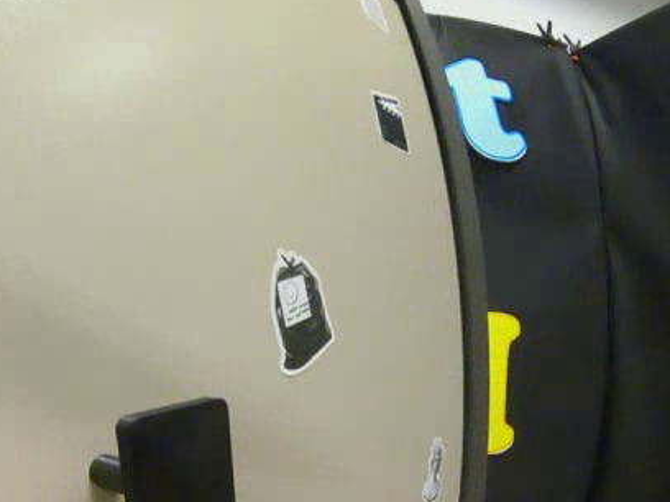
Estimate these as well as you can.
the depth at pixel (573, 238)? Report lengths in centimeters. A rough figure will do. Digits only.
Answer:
89
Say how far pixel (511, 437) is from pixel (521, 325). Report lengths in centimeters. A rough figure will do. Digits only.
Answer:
20
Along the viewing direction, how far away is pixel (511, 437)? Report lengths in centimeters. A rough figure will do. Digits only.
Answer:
79
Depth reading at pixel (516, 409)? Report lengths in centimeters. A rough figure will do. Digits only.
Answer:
81
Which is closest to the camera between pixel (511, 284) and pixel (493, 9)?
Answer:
pixel (511, 284)
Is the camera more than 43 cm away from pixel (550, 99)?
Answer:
Yep.
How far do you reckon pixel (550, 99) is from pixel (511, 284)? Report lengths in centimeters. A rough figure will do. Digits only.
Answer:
43
